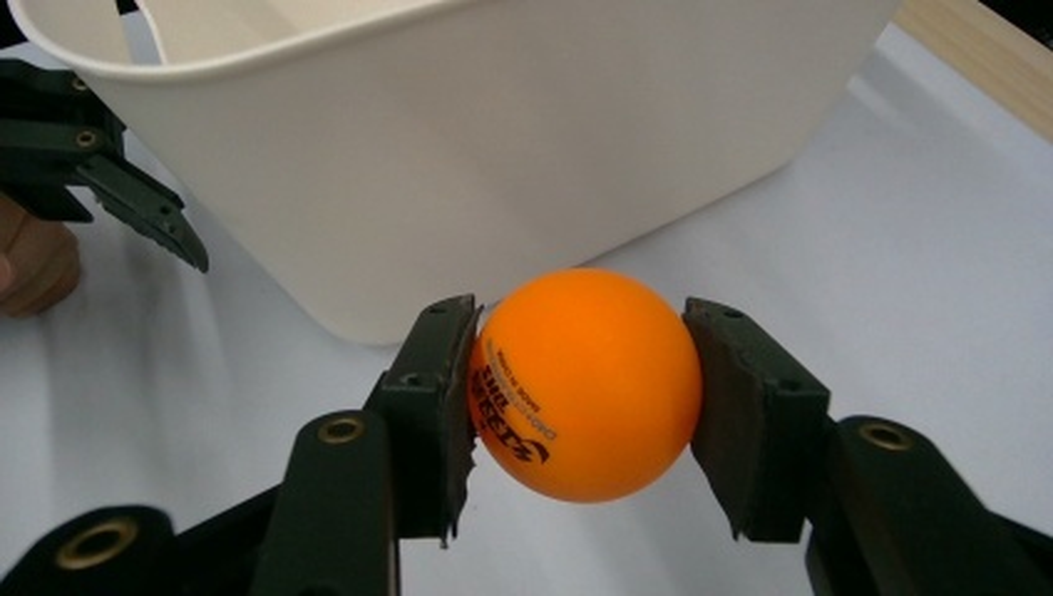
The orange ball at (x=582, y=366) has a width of 4 centimetres.
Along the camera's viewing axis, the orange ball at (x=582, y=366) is 8 centimetres out.
